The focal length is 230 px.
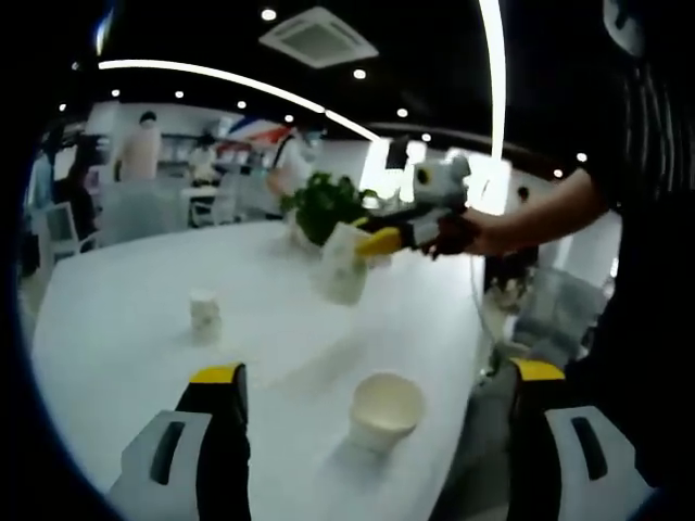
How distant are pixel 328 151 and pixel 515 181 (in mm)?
4728

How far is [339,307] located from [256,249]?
0.460m

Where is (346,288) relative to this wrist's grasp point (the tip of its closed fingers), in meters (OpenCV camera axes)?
(-0.026, -0.026, 0.138)

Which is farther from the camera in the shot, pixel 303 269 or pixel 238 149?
pixel 238 149

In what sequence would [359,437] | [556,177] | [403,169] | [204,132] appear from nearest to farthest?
1. [359,437]
2. [403,169]
3. [204,132]
4. [556,177]

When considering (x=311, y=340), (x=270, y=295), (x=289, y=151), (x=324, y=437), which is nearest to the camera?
(x=324, y=437)

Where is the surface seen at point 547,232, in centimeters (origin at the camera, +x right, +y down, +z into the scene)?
(24.4, -4.7, 25.2)

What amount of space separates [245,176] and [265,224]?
4.728 feet

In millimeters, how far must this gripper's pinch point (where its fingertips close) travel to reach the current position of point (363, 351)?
300

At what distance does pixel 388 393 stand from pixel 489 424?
7.49 inches

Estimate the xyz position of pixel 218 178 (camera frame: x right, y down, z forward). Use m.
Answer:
(-2.852, -1.640, 3.379)

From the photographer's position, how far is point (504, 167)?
4323mm

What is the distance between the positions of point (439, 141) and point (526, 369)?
5.820 metres

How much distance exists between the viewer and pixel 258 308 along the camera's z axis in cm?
44.8

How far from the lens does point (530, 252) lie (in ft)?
8.127

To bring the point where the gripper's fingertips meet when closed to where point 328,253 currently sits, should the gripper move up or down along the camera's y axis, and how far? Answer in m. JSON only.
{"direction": "up", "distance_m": 0.066}

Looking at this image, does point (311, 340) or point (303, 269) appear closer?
point (311, 340)

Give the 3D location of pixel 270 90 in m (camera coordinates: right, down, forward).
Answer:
(-1.671, -2.902, 2.712)

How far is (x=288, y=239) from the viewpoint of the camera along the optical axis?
3.233 ft

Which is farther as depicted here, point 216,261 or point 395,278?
point 395,278

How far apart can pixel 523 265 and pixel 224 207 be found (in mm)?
3525

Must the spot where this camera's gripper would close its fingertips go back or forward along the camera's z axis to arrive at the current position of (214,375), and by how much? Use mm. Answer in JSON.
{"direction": "back", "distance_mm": 46}

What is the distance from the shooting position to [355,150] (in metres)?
5.342

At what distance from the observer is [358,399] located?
0.629 feet

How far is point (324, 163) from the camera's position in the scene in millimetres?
5641

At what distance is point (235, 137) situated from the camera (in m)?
3.857

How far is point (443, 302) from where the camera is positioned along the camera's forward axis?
68.1 cm
